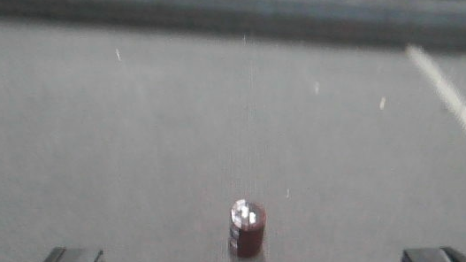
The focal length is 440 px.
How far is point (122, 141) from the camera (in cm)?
50.3
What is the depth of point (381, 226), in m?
0.43
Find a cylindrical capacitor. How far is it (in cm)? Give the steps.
Position in the image: (246, 215)
Endpoints: (245, 257), (249, 202)
Size in pixels = √((249 - 245)² + (257 - 202)²) = 55 px
Real size ≈ 4.8 cm
Distance = focal length × real size / size in pixels = 440 × 4.8 / 55 = 38.4 cm
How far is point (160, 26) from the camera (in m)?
0.77
